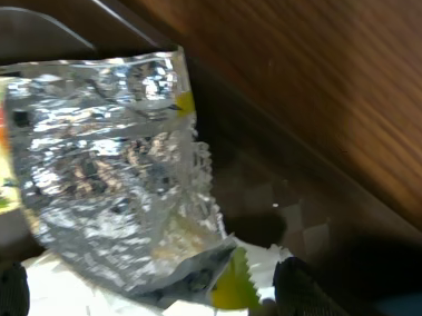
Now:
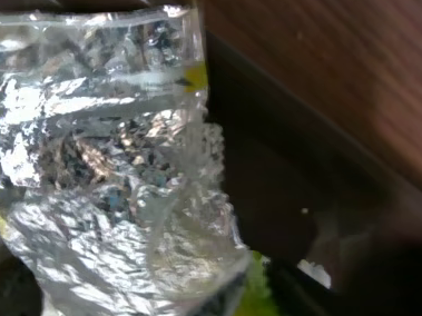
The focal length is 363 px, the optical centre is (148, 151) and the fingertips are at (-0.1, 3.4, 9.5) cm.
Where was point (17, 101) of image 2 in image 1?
[47, 126]
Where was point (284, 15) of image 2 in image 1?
[258, 48]
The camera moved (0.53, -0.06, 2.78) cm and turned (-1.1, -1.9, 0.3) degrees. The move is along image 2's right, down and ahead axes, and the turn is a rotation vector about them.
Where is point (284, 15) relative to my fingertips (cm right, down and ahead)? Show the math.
Match in image 1: (258, 48)
Lens distortion: small
With the camera's turn undone = (258, 48) rotated by (1.1, 1.9, -0.3) degrees = (271, 39)
Shift in y = 39 − 15 = 24 px
Pixels from centre = 39 − 151 = -112 px
Depth = (focal length × move down − pixels from centre × move ahead) / shift = (363 × (-0.06) − (-112) × 2.78) / 24 = (-21.78 − (-311.36)) / 24 = 289.58 / 24 = 12.1 cm
Right of the camera = (x − centre x) × depth / focal length = (284 − 148) × 12.1 / 363 = 4.5 cm
Down from the camera = (y − centre y) × depth / focal length = (15 − 151) × 12.1 / 363 = -4.5 cm
From the fingertips = (right, down, depth) − fingertips = (4.5, -4.5, 12.1) − (-0.1, 3.4, 9.5) = (4.6, -7.9, 2.6) cm
Between the fingers? no
